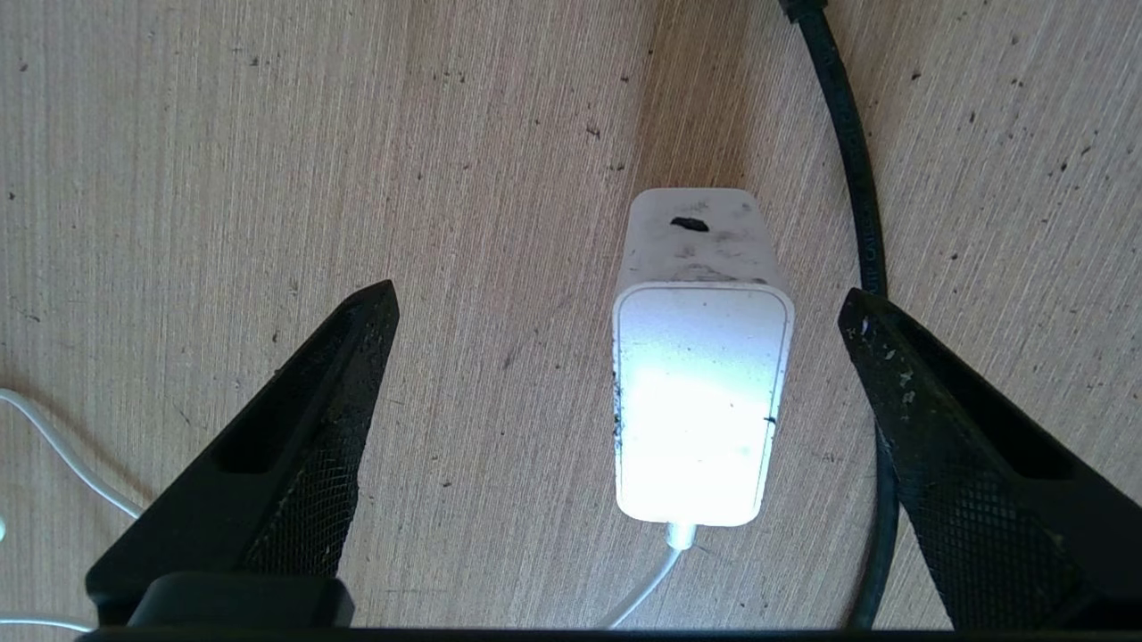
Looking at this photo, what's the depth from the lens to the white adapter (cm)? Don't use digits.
nine centimetres
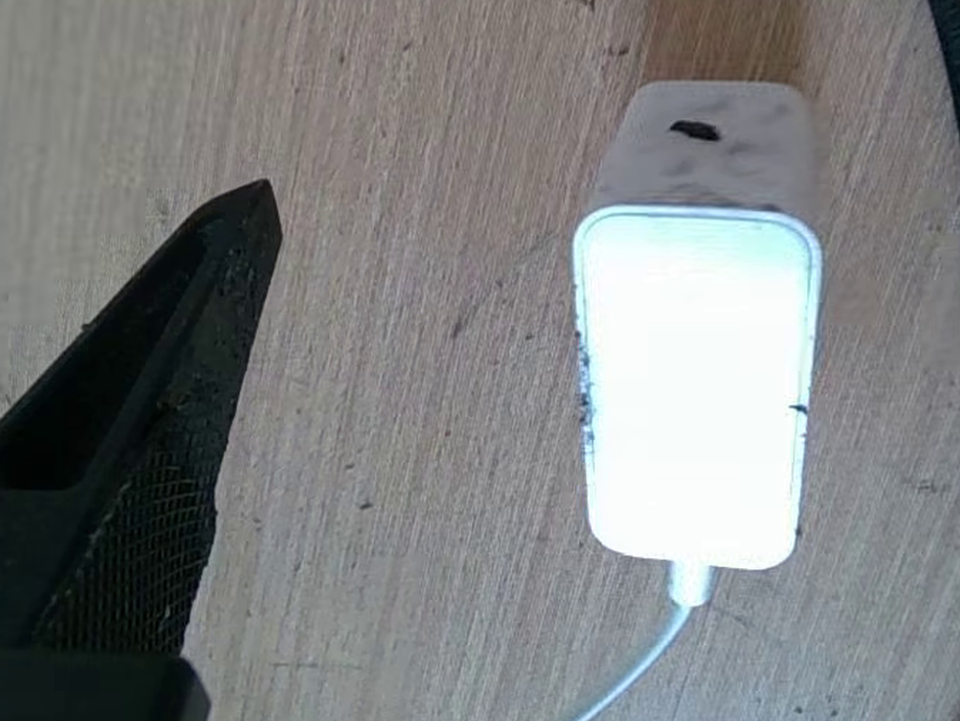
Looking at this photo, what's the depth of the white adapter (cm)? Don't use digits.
ten centimetres
